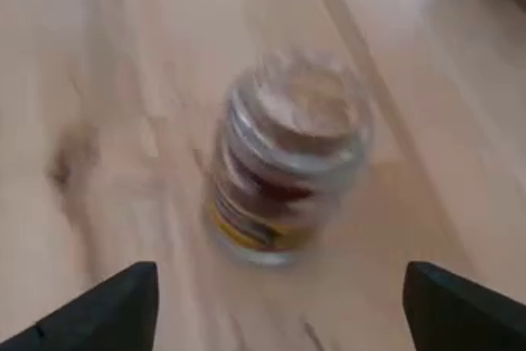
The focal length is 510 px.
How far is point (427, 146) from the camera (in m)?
0.206
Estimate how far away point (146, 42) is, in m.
0.212
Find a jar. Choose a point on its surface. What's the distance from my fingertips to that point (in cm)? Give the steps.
Where the fingertips would meet: at (287, 290), depth ~ 10.9 cm
Jar: at (286, 159), depth ~ 12.4 cm
Ahead = object depth - fingertip depth = 12.4 - 10.9 = 1.5 cm
Right of the fingertips ~ 0.1 cm
Down from the fingertips ~ -3.0 cm
Straight-line distance = sqrt(ahead**2 + right**2 + down**2) = sqrt(1.5**2 + 0.1**2 + (-3.0)**2) = 3.4 cm
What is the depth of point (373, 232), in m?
0.178
